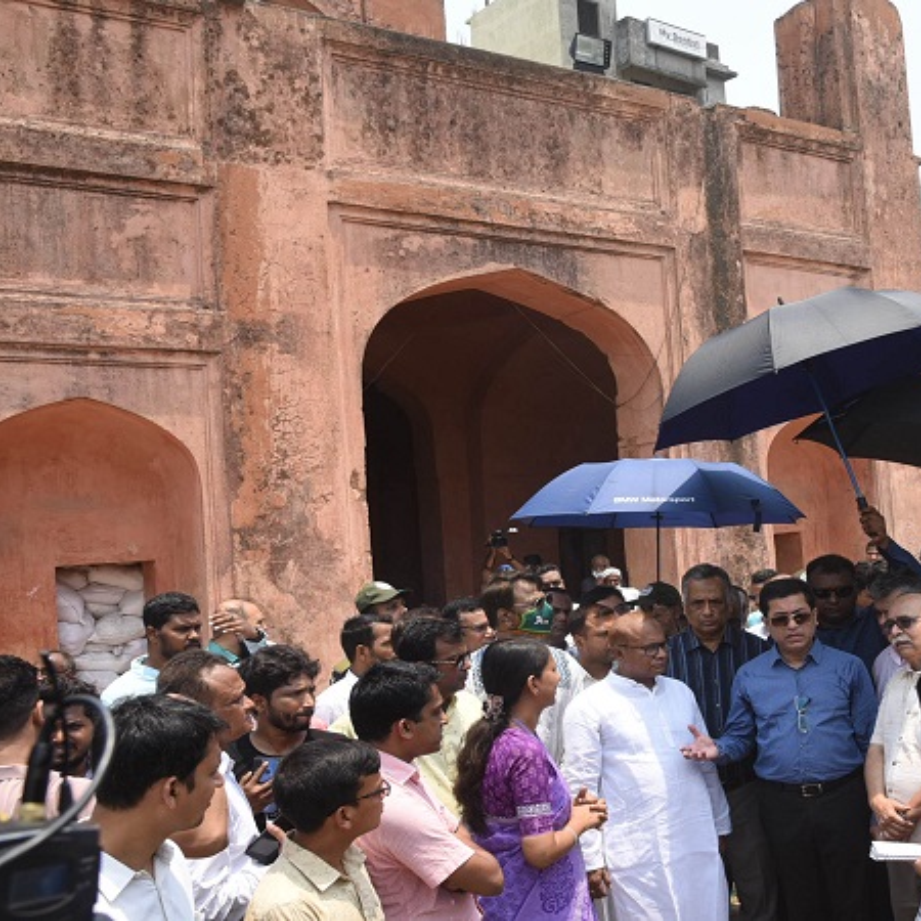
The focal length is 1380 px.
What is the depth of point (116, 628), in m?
9.81
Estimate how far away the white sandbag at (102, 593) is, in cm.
985.2
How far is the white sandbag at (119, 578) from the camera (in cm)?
996.9
